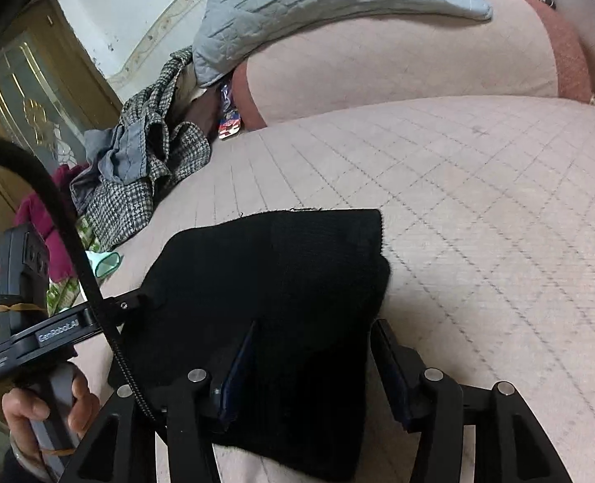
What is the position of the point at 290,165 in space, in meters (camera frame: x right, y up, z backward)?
(-0.009, 0.099, -0.321)

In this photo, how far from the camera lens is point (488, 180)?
0.163 meters

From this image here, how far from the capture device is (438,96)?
0.338 m

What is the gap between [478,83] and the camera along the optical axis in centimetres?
28.1

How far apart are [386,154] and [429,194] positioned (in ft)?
0.280

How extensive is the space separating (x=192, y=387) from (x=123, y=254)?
46.3cm

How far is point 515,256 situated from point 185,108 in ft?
2.359

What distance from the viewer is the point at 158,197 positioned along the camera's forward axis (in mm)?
505

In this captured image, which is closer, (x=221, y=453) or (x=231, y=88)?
(x=221, y=453)

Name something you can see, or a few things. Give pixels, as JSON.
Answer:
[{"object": "pants", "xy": [269, 281]}]

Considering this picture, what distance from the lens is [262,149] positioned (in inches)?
16.53

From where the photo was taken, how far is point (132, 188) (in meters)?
0.447

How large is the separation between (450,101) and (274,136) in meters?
0.311

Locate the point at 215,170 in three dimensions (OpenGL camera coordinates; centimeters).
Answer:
(-15.9, 13.8, -46.0)

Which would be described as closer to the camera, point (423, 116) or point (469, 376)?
point (469, 376)

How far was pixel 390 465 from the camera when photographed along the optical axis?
0.080 m

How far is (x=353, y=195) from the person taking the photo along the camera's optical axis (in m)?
0.225

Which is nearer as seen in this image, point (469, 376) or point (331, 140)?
point (469, 376)
